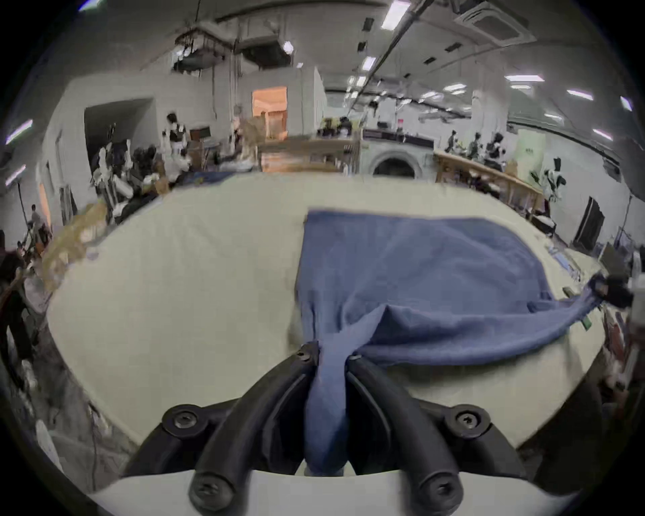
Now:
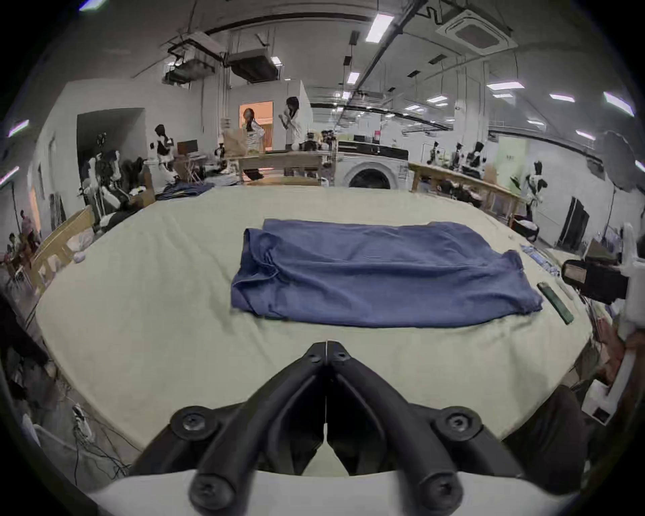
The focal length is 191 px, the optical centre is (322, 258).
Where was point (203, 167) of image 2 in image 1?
[217, 153]
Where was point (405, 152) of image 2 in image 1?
[430, 142]
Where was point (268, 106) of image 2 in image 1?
[282, 92]
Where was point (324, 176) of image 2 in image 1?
[345, 162]
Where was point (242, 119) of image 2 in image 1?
[255, 105]
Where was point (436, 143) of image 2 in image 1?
[454, 131]
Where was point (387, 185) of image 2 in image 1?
[411, 174]
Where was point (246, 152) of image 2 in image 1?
[264, 139]
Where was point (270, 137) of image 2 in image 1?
[285, 123]
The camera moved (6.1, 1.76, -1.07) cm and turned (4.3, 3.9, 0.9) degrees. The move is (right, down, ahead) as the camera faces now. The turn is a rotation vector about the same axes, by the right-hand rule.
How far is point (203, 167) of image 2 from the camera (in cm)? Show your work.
Same point in image 1: (217, 153)
Lens distortion: too large to triangulate
Depth by eye ≈ 310.7 cm
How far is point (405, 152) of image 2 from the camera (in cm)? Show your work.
Same point in image 1: (430, 142)
Lens distortion: too large to triangulate
Depth by eye ≈ 126.3 cm
